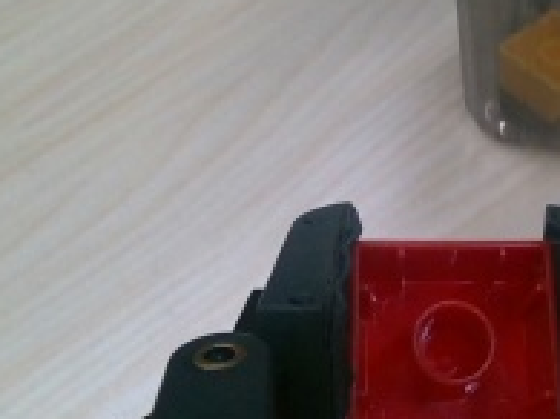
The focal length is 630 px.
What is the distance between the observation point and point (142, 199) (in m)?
0.27

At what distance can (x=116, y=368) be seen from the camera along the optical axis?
0.766 feet

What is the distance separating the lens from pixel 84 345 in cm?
24.1

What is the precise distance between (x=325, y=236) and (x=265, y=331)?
2.2 cm

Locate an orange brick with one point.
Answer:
(558, 61)

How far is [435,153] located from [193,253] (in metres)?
0.10

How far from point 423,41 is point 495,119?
0.234 feet

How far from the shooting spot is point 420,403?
0.09m

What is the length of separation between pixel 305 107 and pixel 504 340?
0.20m

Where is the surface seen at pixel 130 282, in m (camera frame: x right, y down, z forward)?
(-0.055, 0.028, 0.250)

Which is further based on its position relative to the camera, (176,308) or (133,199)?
(133,199)

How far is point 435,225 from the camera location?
231 mm

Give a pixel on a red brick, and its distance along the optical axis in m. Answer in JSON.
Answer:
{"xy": [452, 345], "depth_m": 0.091}

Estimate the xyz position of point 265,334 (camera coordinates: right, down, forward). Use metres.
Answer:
(-0.001, 0.015, 0.077)

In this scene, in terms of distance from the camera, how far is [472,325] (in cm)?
9.0

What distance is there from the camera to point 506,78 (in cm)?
20.5

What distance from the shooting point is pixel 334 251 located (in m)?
0.09

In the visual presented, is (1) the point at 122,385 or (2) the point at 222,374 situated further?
(1) the point at 122,385

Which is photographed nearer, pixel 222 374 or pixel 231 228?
pixel 222 374
